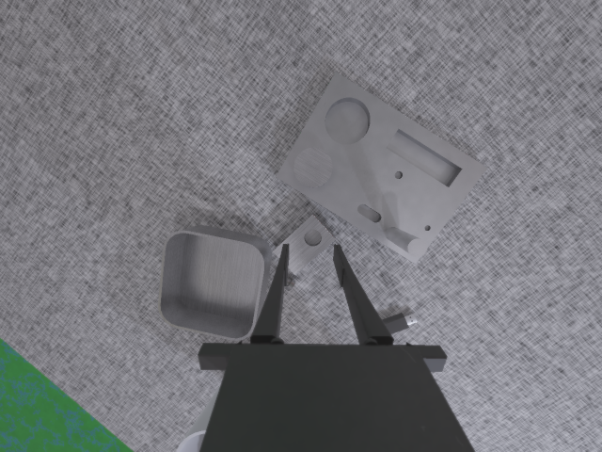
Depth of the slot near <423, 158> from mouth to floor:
0.4 inches
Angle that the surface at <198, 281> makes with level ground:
0 degrees
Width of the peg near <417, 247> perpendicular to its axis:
0.6 inches
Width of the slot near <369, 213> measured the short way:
0.4 inches
